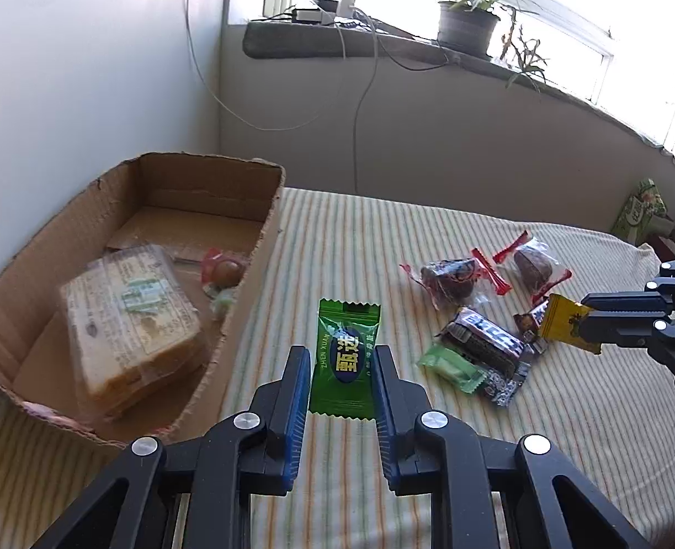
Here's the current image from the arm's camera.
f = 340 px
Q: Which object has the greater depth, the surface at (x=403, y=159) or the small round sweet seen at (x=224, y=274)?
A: The surface at (x=403, y=159)
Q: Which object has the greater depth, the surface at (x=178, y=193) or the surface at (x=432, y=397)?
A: The surface at (x=178, y=193)
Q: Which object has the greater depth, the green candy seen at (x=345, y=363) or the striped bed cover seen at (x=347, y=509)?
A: The striped bed cover
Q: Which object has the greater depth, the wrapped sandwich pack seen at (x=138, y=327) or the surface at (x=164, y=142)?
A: The surface at (x=164, y=142)
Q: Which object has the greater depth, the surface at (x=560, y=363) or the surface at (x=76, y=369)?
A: The surface at (x=560, y=363)
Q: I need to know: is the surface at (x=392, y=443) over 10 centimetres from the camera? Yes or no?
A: No
